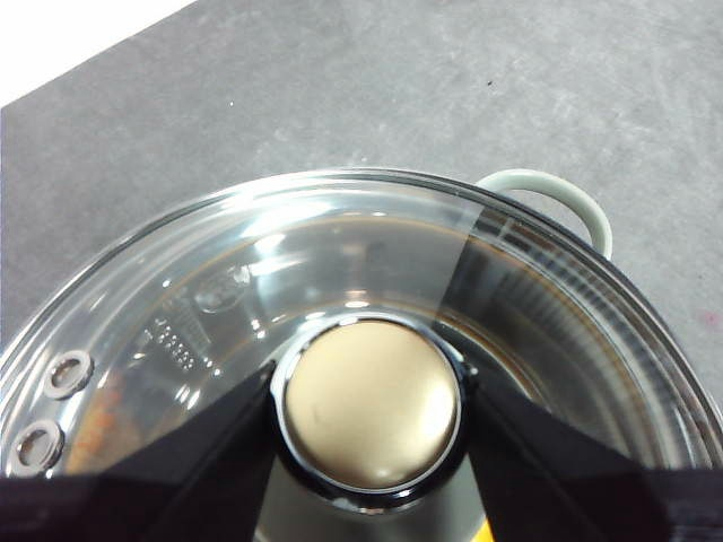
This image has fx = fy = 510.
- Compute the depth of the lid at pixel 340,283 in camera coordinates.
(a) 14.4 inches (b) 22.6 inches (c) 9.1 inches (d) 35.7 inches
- (c)
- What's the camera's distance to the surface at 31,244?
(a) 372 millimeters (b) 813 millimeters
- (a)
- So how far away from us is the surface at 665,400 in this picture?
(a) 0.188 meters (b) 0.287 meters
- (a)
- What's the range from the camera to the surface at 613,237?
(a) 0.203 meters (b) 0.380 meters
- (b)
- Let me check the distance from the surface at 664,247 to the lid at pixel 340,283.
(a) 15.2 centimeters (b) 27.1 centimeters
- (b)
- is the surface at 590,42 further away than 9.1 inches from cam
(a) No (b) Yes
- (b)
